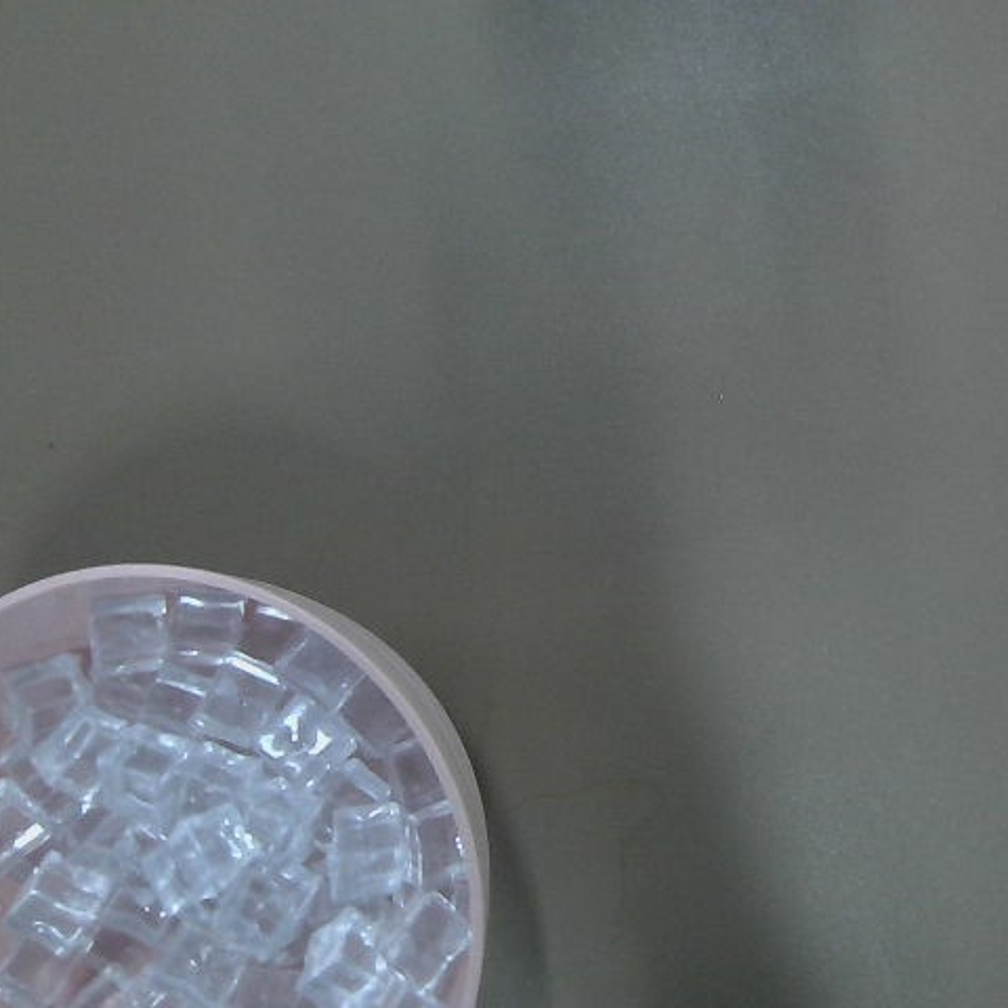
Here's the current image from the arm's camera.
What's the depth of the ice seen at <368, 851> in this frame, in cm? 31.7
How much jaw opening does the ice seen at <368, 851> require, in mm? 27
